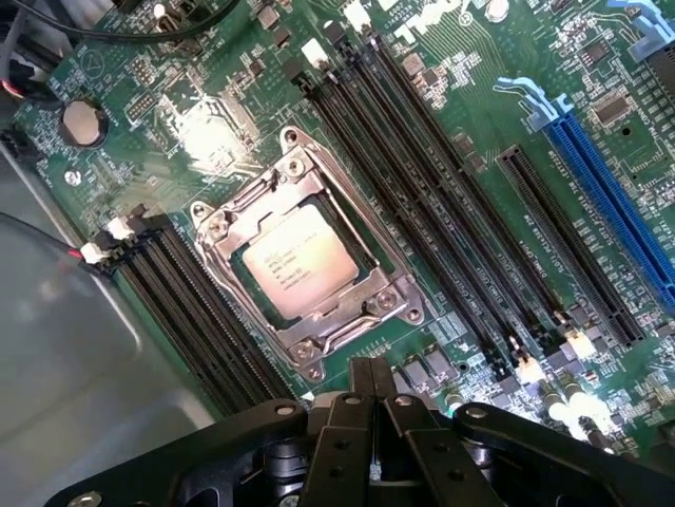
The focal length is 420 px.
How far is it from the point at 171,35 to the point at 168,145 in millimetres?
50

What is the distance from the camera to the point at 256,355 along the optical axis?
20.2 centimetres

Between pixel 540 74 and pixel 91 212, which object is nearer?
pixel 540 74

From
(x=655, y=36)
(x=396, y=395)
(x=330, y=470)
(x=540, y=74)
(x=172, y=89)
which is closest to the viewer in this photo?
(x=330, y=470)

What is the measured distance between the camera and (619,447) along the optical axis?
0.178 meters

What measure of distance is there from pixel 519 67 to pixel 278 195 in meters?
0.109

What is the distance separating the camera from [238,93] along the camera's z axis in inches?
7.19

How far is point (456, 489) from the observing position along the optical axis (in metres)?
0.071

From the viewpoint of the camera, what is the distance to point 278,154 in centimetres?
18.4

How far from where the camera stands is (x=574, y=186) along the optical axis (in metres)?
0.163

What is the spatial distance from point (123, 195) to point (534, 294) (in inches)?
7.68

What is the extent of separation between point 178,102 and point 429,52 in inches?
4.44

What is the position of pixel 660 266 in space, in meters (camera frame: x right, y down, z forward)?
(0.120, 0.003, 0.152)

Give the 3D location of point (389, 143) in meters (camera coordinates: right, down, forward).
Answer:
(0.022, -0.047, 0.171)

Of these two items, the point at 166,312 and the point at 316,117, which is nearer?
the point at 316,117

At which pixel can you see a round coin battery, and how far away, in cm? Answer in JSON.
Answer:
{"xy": [83, 120], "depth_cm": 19.5}

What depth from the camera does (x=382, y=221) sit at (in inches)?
7.01

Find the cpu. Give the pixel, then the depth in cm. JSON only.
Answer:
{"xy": [301, 259], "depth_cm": 18.3}

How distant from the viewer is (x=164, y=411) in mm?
200
